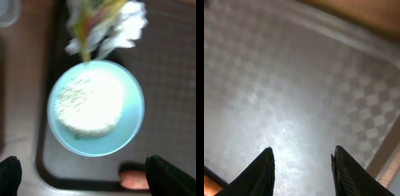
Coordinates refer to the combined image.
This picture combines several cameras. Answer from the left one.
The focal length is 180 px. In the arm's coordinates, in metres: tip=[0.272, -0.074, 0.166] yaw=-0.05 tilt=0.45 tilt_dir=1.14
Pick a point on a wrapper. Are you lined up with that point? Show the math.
Wrapper: at (92, 16)
Going straight down, the gripper lands at: (61, 121)
Gap right in the picture ~ 0.035 m
Gap up in the picture ~ 0.131 m
Picture right, in the arm's axes = (cos(yaw), sin(yaw)) = (cos(-0.05), sin(-0.05)) = (0.999, -0.050)
Picture up, in the arm's axes = (-sin(yaw), cos(yaw)) = (0.050, 0.999)
Move = gap right * picture right + gap up * picture up = 0.035 * (0.999, -0.050) + 0.131 * (0.050, 0.999) = (0.042, 0.129) m
Target = tip + move = (0.272, -0.074) + (0.042, 0.129) = (0.314, 0.055) m
Length of the move = sqrt(0.042**2 + 0.129**2) = 0.136 m
Lined up (within 0.02 m)? 0.136 >= 0.02, so no
